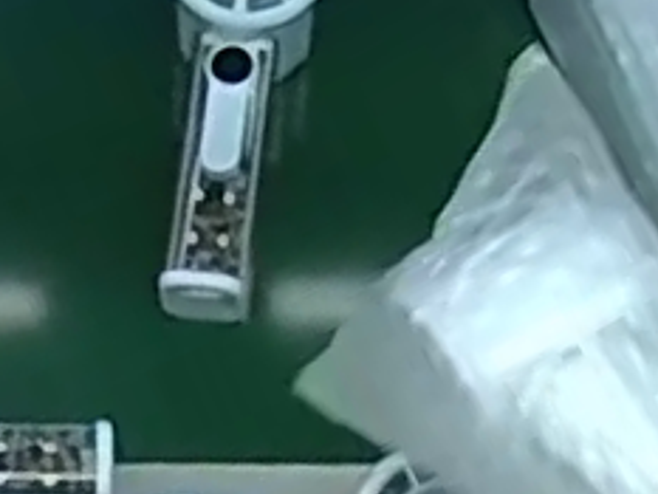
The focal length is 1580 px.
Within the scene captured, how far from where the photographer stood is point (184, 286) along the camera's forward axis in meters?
0.543

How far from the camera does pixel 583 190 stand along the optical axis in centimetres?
36.6

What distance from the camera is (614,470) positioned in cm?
31.7

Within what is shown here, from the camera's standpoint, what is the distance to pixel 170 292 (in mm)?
546

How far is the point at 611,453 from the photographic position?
319 millimetres

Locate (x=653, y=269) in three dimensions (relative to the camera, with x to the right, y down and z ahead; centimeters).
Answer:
(7.3, 0.5, 36.0)

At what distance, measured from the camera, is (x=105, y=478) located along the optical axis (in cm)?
50.3

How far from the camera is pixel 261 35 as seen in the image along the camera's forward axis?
0.577 m

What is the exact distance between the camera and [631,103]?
58.1cm

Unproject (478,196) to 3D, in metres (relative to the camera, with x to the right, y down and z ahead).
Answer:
(0.035, -0.012, 0.369)

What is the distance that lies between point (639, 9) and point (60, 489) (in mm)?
268

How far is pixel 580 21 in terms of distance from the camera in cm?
60.4

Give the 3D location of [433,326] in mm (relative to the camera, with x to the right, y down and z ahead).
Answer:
(23, 18, 357)
